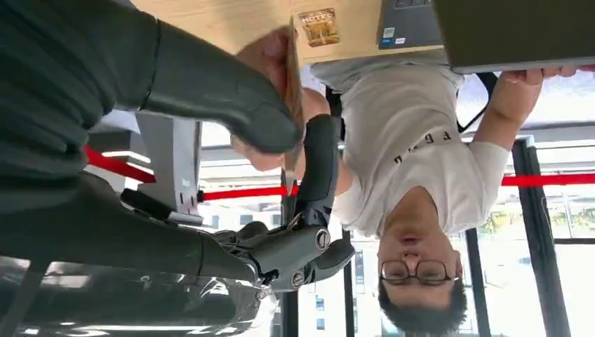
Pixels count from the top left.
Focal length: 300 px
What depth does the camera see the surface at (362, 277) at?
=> roughly 331.5 centimeters
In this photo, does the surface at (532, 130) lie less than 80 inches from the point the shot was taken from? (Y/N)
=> N
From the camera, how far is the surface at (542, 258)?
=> roughly 282.4 centimeters
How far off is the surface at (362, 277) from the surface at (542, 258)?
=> roughly 169.9 centimeters
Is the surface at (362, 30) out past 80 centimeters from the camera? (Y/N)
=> N
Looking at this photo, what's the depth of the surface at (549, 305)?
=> roughly 270.5 centimeters
